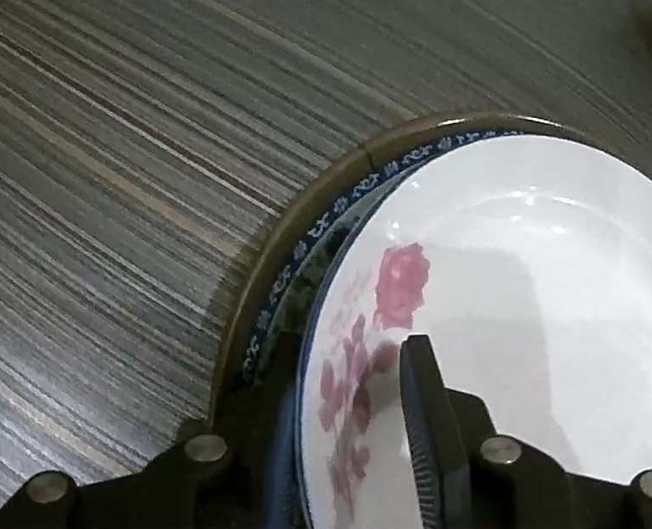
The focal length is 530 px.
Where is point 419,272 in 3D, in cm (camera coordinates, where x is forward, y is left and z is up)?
(14.1, -2.5, -0.2)

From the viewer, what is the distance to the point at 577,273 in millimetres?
155

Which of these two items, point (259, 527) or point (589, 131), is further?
point (589, 131)

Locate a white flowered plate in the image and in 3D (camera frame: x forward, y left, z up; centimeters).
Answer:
(575, 285), at (15.4, -7.9, -0.8)

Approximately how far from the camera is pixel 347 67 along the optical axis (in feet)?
0.59

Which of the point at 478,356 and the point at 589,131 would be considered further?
the point at 589,131

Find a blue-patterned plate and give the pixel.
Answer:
(313, 246)

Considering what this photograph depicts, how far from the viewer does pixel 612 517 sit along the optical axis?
6.6 centimetres

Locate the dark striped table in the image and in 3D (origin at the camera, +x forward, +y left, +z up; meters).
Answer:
(61, 28), at (0.160, 0.097, 0.082)

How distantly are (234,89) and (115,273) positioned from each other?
73 mm

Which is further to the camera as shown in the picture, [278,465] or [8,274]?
[8,274]

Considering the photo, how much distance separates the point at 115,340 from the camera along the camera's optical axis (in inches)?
5.54

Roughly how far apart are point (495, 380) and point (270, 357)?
71 millimetres

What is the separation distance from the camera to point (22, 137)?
0.485 feet

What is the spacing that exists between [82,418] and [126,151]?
0.08 m

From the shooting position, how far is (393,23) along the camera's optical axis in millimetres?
192

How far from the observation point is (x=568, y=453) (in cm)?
14.3

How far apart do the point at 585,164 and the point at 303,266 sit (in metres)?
0.09

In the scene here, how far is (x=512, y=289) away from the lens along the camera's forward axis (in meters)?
0.15

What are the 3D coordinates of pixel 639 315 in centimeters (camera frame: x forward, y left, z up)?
(15.4, -10.4, -2.0)
